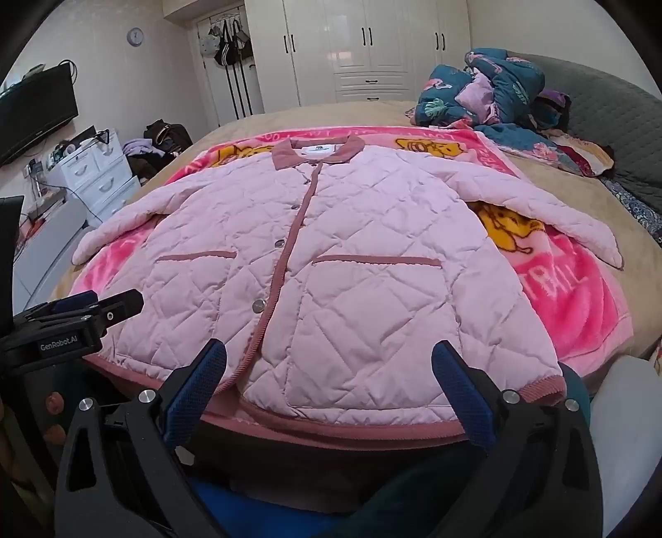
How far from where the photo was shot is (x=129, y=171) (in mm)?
1277

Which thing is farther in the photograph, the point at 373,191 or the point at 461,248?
the point at 373,191

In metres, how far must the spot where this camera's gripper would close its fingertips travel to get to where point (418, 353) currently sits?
0.10

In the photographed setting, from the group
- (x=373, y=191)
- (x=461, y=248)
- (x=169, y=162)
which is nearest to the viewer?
(x=461, y=248)

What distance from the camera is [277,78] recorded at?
2111 millimetres

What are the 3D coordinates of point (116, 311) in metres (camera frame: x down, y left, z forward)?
(0.026, 0.142, 0.123)

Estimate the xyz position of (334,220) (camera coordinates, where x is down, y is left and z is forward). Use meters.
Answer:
(-0.072, -0.007, 0.352)

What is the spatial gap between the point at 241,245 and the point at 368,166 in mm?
320

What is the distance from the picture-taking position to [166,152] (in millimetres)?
1555

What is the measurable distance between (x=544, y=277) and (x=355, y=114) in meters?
1.25

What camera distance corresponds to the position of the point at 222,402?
0.20m

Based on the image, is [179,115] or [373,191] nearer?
[373,191]

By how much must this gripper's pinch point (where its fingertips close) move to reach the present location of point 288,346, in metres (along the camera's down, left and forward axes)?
(0.029, 0.037, 0.088)

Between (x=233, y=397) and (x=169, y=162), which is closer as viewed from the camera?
(x=233, y=397)

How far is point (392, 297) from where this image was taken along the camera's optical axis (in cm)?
23.3

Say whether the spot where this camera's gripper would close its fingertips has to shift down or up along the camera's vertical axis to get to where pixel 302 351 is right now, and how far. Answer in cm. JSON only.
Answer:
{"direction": "down", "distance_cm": 3.1}

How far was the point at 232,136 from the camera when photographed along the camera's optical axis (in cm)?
109.0

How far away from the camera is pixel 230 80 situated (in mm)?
2493

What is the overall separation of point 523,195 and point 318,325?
1.378 feet

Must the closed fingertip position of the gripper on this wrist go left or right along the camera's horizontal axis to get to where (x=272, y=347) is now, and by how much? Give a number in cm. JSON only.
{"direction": "left", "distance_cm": 5.3}

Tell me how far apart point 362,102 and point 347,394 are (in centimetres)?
187.2

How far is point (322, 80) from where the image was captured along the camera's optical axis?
214.4cm

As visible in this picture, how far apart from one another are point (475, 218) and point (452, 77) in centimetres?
107.4

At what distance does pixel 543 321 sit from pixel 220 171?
0.70 metres

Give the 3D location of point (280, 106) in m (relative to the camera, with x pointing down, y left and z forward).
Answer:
(-1.838, 0.544, 2.349)

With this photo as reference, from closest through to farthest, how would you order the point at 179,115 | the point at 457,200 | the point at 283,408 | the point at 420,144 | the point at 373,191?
the point at 283,408 < the point at 457,200 < the point at 373,191 < the point at 420,144 < the point at 179,115

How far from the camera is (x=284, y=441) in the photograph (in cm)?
18.4
